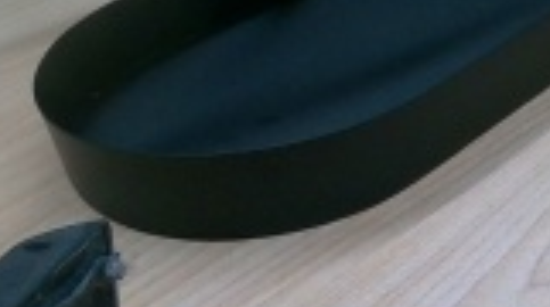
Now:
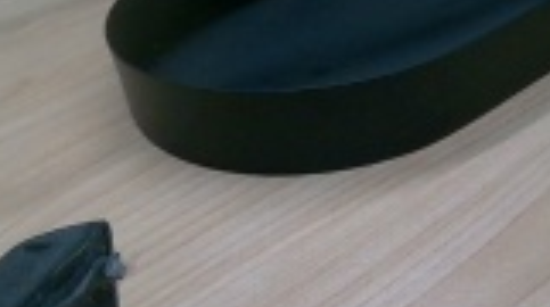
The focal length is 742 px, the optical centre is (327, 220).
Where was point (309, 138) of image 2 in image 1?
[252, 201]
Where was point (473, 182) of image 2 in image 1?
[429, 243]
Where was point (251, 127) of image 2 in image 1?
[188, 192]
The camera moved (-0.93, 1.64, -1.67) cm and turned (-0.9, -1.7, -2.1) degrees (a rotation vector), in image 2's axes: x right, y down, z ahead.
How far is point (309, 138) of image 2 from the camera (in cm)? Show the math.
In image 1: (252, 201)
Lens distortion: small
With the camera's turn undone = (252, 201) rotated by (0.9, 1.7, 2.1) degrees = (275, 187)
Shift in y = 187 − 138 = 49 px
Pixels from centre = 187 − 220 = -33 px
Depth = (focal length × move down − pixels from centre × move ahead) / shift = (742 × 1.64 − (-33) × (-1.67)) / 49 = (1216.88 − 55.11) / 49 = 1161.77 / 49 = 23.7 cm
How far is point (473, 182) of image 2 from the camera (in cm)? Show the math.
In image 1: (429, 243)
Lens distortion: small
With the camera's turn undone = (429, 243) rotated by (0.9, 1.7, 2.1) degrees = (451, 236)
Shift in y = 236 − 182 = 54 px
Pixels from centre = 236 − 220 = 16 px
Depth = (focal length × move down − pixels from centre × move ahead) / shift = (742 × 1.64 − 16 × (-1.67)) / 54 = (1216.88 − (-26.72)) / 54 = 1243.6 / 54 = 23.0 cm
